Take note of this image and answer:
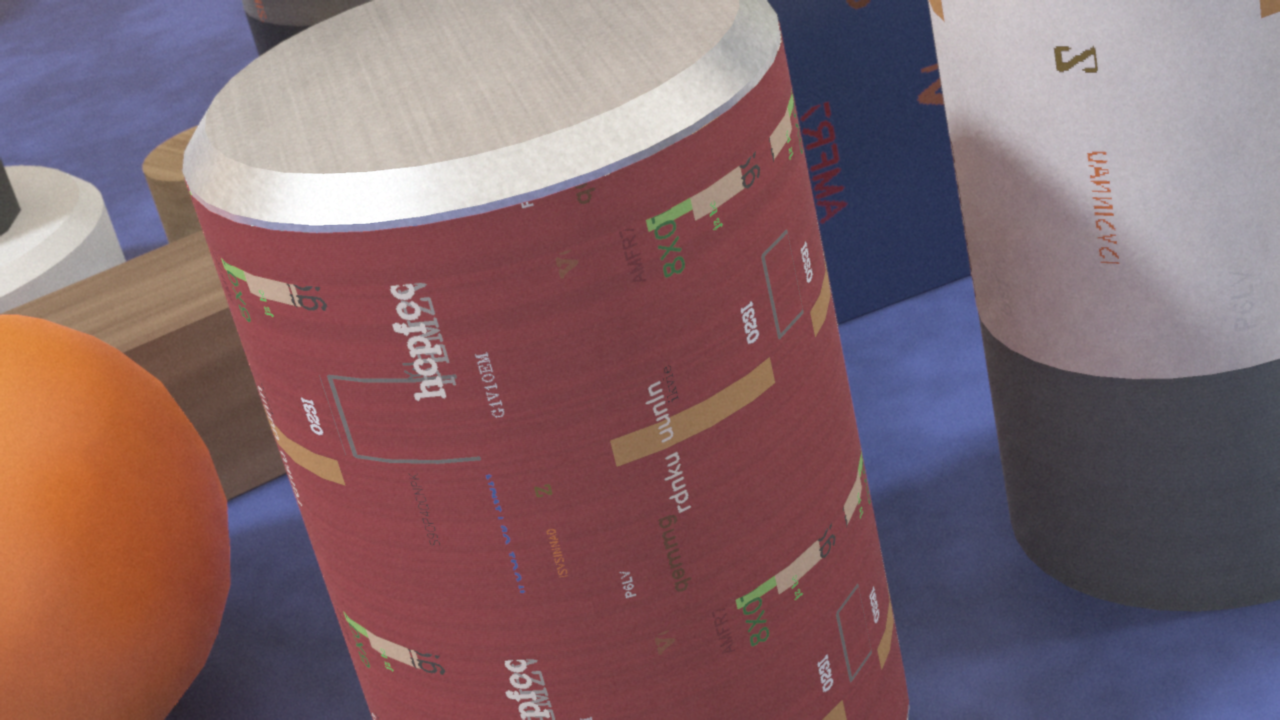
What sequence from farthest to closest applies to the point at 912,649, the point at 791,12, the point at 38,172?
the point at 38,172 > the point at 791,12 > the point at 912,649

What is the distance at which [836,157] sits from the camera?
0.389 metres

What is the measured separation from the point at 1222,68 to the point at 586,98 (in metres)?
0.087

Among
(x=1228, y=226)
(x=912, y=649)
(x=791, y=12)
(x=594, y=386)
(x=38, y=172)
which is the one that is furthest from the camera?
(x=38, y=172)

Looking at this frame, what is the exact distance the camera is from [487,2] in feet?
0.876

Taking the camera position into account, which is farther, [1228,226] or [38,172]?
[38,172]

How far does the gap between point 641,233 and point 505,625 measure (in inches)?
2.05

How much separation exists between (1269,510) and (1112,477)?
0.88 inches

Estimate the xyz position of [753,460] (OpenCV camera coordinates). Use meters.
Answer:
(0.013, 0.012, 0.246)

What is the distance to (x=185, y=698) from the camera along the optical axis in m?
0.341

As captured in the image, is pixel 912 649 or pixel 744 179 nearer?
pixel 744 179

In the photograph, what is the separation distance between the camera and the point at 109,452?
30.0 cm

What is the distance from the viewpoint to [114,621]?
0.973 feet

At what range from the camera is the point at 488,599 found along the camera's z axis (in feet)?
0.807

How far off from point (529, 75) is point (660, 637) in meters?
0.068

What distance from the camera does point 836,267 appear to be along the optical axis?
1.307 feet

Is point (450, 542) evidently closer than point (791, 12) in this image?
Yes

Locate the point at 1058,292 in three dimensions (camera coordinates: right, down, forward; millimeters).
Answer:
(58, -9, 288)

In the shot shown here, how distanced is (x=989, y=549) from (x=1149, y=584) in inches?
1.22

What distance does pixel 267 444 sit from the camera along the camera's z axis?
0.395 meters

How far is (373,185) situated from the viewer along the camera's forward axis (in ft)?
0.734

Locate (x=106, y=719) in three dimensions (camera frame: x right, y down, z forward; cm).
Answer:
(-7.7, 5.2, 30.2)

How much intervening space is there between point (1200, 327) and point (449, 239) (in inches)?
4.46
